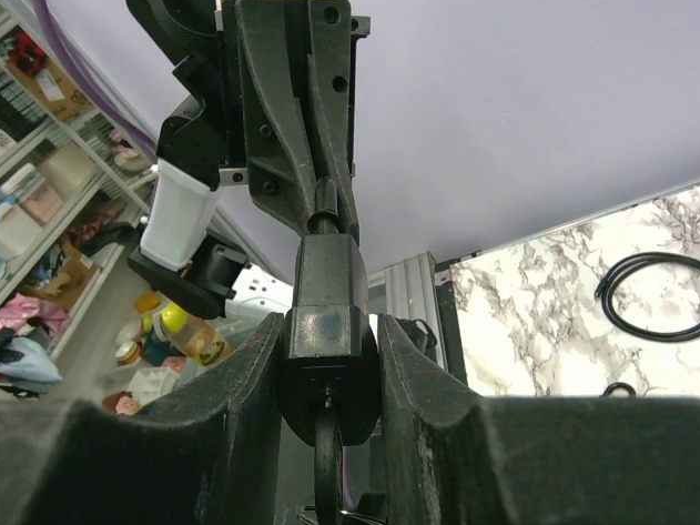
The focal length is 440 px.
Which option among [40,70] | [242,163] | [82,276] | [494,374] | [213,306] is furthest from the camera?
[82,276]

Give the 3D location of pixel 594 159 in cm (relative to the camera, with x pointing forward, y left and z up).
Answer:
(68.3, -38.7, 16.4)

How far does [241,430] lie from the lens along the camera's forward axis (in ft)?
0.272

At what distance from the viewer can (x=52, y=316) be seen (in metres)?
1.855

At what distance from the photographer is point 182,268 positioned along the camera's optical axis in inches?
20.48

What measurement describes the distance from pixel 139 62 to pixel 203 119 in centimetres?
39.7

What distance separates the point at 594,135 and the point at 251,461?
727mm

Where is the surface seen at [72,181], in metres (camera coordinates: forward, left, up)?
(2.255, 1.442, 0.421)

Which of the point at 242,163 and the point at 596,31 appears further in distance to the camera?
the point at 596,31

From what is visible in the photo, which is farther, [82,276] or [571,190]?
[82,276]

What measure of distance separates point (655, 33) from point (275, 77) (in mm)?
603

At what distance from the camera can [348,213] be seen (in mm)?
188

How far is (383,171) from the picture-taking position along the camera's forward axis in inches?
28.43

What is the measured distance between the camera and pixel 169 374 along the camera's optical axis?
6.399 feet

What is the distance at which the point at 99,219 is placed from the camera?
2.539 m

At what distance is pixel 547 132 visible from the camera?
657 mm

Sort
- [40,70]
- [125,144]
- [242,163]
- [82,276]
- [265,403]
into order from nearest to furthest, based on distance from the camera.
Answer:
[265,403], [242,163], [40,70], [82,276], [125,144]

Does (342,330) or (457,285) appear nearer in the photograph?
(342,330)

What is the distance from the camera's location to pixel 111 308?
8.321ft

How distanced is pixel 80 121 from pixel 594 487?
2.561 metres

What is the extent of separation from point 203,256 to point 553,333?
0.481 meters

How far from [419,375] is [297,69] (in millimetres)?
169

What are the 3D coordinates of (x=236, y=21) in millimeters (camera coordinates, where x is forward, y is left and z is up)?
(202, 53, 112)
